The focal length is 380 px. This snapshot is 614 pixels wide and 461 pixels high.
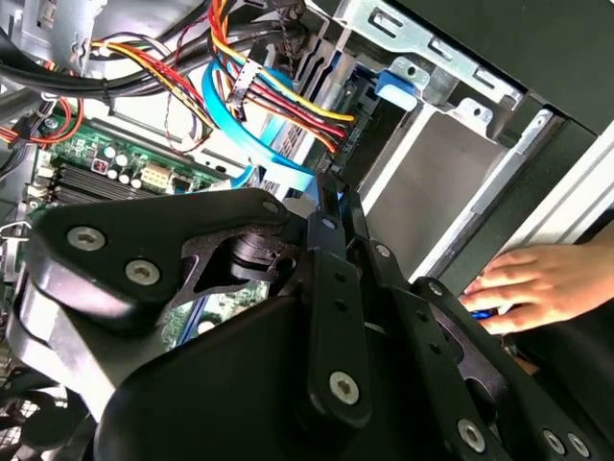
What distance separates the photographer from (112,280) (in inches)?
2.60

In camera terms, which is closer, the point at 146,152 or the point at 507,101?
the point at 507,101

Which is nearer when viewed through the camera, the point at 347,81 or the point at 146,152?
the point at 347,81

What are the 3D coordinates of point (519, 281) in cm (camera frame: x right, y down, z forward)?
(22.8, 5.7, 40.2)

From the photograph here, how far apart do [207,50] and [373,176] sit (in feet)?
0.400

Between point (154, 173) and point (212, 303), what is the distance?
0.483 feet

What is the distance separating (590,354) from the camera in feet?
1.514

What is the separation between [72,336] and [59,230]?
0.064 feet

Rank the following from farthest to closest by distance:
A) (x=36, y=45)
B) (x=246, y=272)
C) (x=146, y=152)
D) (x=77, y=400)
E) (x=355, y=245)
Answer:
(x=77, y=400)
(x=146, y=152)
(x=36, y=45)
(x=355, y=245)
(x=246, y=272)

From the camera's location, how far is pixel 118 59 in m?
0.262

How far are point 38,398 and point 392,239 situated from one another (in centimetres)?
32.4

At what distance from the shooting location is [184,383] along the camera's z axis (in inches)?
2.38

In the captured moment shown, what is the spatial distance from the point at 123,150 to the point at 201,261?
0.232 meters

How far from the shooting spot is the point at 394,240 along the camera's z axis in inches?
10.25

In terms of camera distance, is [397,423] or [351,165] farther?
[351,165]

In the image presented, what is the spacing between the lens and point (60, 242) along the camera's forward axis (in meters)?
0.068

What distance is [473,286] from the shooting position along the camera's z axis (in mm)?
428

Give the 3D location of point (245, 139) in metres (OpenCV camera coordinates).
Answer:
(-0.024, -0.035, 0.148)

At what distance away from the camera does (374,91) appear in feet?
0.493

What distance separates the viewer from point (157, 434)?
0.171ft

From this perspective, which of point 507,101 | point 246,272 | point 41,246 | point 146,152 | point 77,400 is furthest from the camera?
point 77,400

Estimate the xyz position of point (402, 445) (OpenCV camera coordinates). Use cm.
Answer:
(1.7, 3.9, 6.7)

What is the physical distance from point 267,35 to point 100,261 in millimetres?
183
